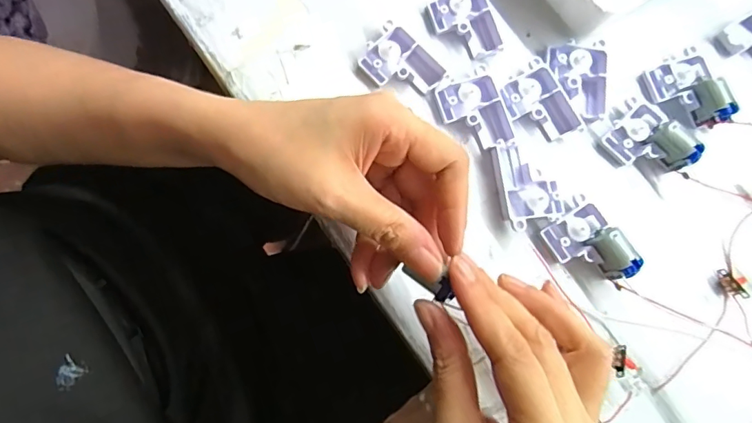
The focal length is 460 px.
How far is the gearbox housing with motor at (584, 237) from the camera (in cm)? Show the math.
Opposite edges: (569, 212), (628, 280)
Real size ~ 5.1 cm
Size in the image = sqrt((628 - 569)**2 + (280 - 212)**2) = 90 px
Distance = focal length * real size / size in the image = 460 * 5.1 / 90 = 26.1 cm
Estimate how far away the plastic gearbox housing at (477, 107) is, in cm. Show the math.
Opposite edges: (461, 79), (487, 150)
Real size ~ 4.6 cm
Size in the image = sqrt((487 - 461)**2 + (150 - 79)**2) = 76 px
Distance = focal length * real size / size in the image = 460 * 4.6 / 76 = 27.8 cm
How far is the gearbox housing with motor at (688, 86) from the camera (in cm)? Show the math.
Opposite edges: (663, 61), (723, 123)
Real size ~ 5.4 cm
Size in the image = sqrt((723 - 663)**2 + (123 - 61)**2) = 86 px
Distance = focal length * real size / size in the image = 460 * 5.4 / 86 = 28.9 cm
